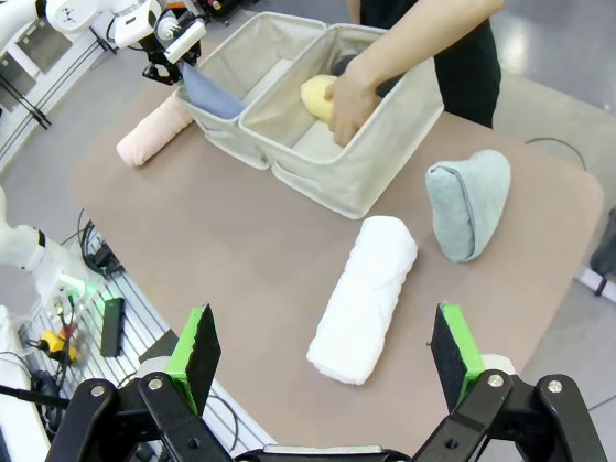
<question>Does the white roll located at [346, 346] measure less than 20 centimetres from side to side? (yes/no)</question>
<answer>yes</answer>
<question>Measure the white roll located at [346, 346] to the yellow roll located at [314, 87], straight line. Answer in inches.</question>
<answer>roughly 17.9 inches</answer>
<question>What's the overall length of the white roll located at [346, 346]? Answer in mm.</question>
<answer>roughly 217 millimetres</answer>
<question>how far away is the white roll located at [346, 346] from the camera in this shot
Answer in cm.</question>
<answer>roughly 46.3 centimetres</answer>
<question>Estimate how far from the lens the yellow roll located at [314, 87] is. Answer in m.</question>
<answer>roughly 0.704 metres</answer>
